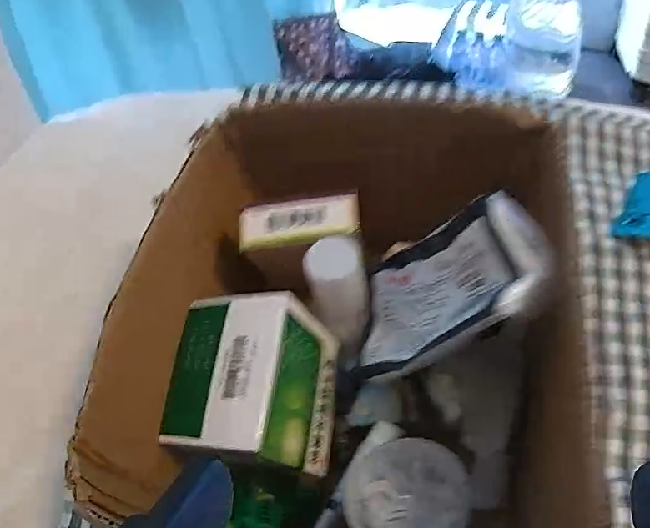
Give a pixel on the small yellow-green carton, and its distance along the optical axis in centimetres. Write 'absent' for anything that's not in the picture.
[300, 223], 31.1 cm
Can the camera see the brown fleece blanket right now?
No
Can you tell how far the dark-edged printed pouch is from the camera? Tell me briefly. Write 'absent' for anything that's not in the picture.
27.1 cm from the camera.
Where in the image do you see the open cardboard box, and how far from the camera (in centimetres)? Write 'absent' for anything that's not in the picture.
[559, 332], 22.4 cm
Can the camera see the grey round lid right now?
Yes
